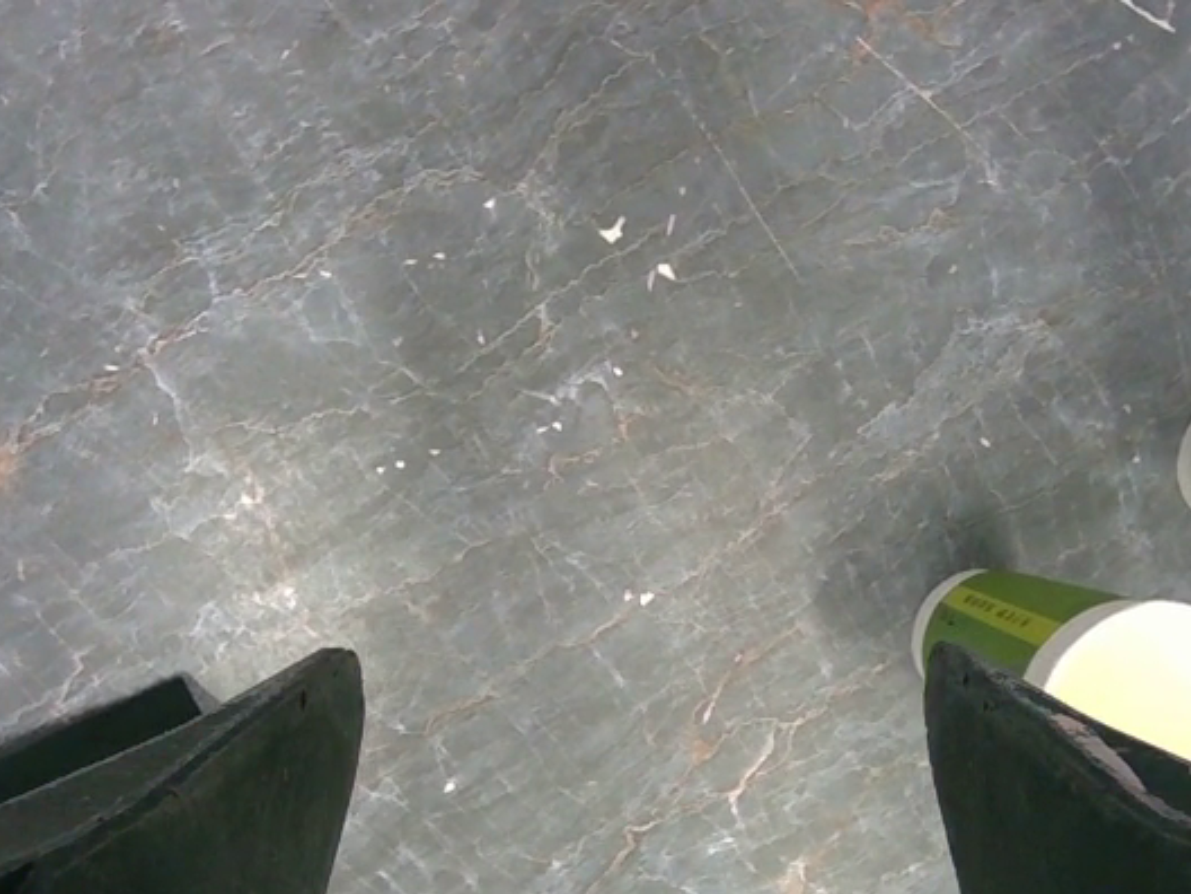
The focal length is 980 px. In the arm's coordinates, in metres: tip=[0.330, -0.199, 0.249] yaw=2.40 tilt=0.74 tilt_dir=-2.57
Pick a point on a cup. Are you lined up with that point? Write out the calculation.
Cup: pixel (1137, 660)
Where the gripper would land, going straight down: (504, 492)
Offset right in the image ~ 0.204 m
Offset up in the image ~ -0.052 m
Image right, in the arm's axes = (cos(yaw), sin(yaw)) = (cos(2.40), sin(2.40)) = (-0.737, 0.675)
Image up, in the arm's axes = (-sin(yaw), cos(yaw)) = (-0.675, -0.737)
Move = offset right * image right + offset up * image up = 0.204 * (-0.737, 0.675) + (-0.052) * (-0.675, -0.737) = (-0.115, 0.176) m
Goal = tip + move = (0.330, -0.199) + (-0.115, 0.176) = (0.215, -0.023) m
Length of the move = sqrt((-0.115)**2 + 0.176**2) = 0.210 m
Lined up (within 0.02 m)? 0.210 >= 0.02, so no
